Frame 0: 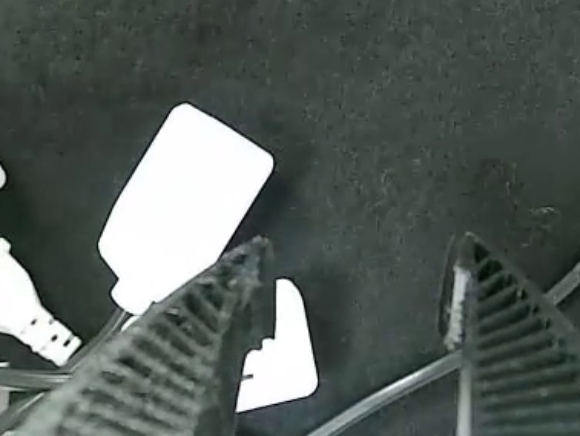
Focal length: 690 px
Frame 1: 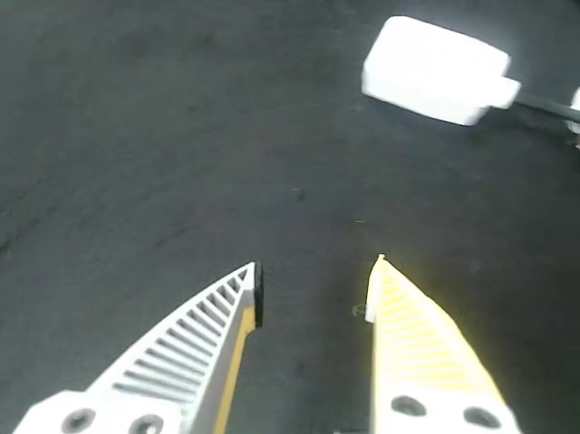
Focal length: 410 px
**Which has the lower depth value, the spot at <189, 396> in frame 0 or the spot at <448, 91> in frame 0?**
spot at <189, 396> in frame 0

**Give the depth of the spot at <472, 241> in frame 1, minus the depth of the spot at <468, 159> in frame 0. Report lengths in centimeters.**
-3.8

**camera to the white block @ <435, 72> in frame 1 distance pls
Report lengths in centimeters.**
16.4

